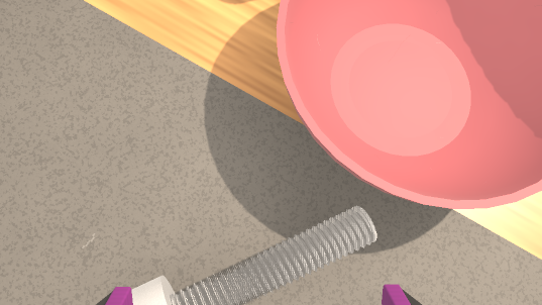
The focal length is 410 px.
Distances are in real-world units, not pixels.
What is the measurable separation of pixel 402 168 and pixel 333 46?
6.3 cm

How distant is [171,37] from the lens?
19.3 centimetres

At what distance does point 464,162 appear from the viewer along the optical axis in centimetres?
17.5

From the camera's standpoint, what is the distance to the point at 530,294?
174 mm

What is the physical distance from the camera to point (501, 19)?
0.187m

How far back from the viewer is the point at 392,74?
193 millimetres

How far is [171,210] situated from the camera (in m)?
0.169

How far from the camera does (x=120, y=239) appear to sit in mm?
164

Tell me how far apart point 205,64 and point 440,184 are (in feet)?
0.376

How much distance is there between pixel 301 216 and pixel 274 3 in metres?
0.105

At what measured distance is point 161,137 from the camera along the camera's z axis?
6.99 inches

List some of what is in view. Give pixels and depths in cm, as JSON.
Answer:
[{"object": "bolt", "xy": [272, 268], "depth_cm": 14.7}, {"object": "bowl", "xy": [439, 84], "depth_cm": 19.4}]

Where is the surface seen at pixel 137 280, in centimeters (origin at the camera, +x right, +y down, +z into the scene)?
(-5.3, 5.1, 16.0)

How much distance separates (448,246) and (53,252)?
163 millimetres

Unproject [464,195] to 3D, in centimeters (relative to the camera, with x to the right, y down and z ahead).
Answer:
(7.0, 1.6, 15.0)
